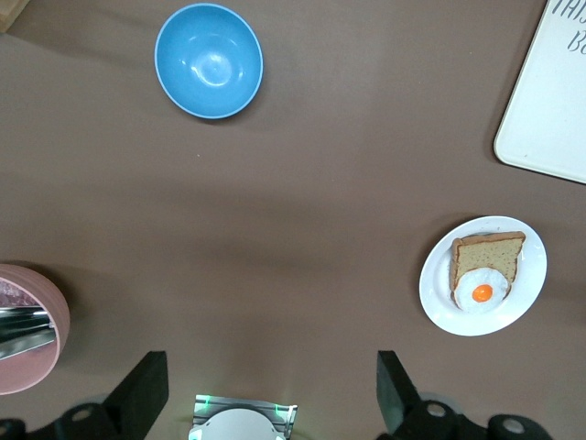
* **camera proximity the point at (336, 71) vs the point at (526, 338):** point at (336, 71)
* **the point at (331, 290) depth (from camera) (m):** 0.616
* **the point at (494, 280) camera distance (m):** 0.597
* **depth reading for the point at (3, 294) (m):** 0.541
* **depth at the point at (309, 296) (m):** 0.616
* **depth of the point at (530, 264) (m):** 0.603
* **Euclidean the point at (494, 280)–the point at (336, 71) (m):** 0.429
